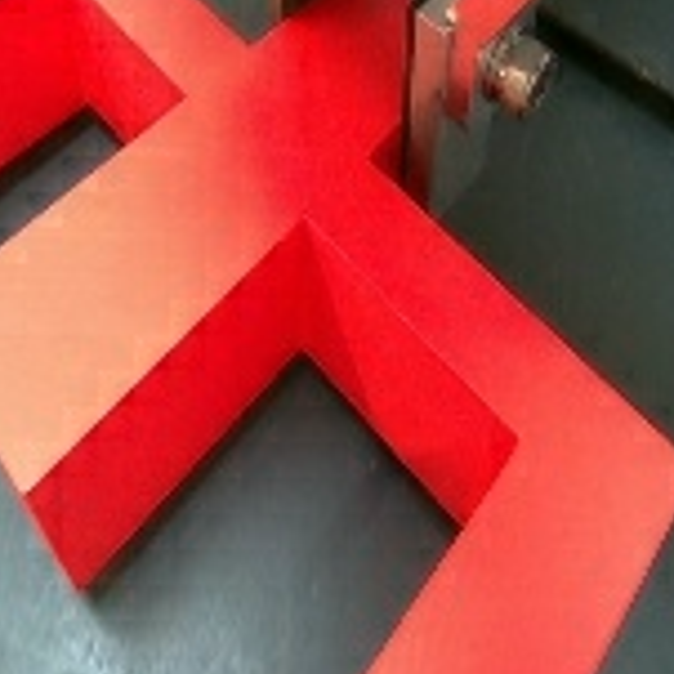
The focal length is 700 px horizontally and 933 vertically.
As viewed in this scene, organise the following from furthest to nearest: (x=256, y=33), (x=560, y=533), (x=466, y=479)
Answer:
(x=256, y=33)
(x=466, y=479)
(x=560, y=533)

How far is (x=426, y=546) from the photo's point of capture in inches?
5.16

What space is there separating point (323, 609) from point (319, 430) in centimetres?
2.6

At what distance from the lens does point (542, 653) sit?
93mm

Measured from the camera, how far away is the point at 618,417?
0.351 ft

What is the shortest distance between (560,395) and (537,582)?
0.023m

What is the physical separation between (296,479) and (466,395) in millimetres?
40

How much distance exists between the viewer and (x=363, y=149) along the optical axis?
12.9 centimetres

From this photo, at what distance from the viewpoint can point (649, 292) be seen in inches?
6.16

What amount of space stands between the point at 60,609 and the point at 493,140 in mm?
124

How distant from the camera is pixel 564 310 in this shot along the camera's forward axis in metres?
0.153

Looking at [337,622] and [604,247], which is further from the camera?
[604,247]

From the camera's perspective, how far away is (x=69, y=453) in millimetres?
104

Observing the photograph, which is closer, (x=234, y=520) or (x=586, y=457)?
(x=586, y=457)

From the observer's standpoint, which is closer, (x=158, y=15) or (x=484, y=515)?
(x=484, y=515)

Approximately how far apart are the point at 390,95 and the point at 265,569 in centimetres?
7.1

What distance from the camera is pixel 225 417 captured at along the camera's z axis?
5.16 inches

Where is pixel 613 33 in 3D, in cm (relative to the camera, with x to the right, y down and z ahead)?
(7.1, -5.9, 17.5)

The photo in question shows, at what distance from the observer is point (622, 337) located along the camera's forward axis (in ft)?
0.497

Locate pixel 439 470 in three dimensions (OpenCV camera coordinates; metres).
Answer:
(0.018, 0.018, 0.127)

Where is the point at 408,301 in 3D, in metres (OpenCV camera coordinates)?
(0.012, -0.005, 0.115)

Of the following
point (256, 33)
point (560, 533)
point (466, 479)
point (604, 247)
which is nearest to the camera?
point (560, 533)

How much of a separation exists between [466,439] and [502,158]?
7.4cm
